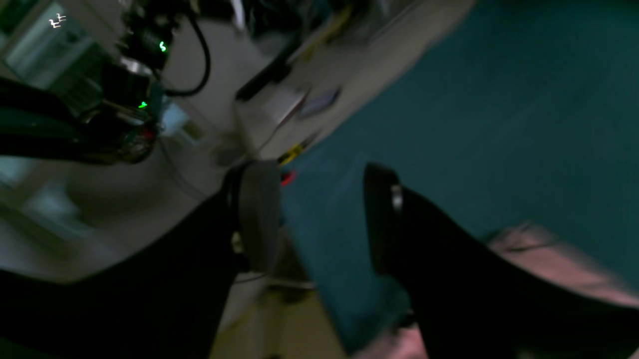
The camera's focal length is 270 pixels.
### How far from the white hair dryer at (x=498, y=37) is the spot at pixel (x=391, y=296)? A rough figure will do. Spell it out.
No white hair dryer visible

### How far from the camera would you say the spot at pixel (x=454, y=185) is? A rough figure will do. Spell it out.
Thirty-two centimetres

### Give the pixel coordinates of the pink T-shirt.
(x=559, y=260)

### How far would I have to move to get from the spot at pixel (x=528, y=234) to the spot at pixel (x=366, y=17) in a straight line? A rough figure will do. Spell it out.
Seventy-nine centimetres

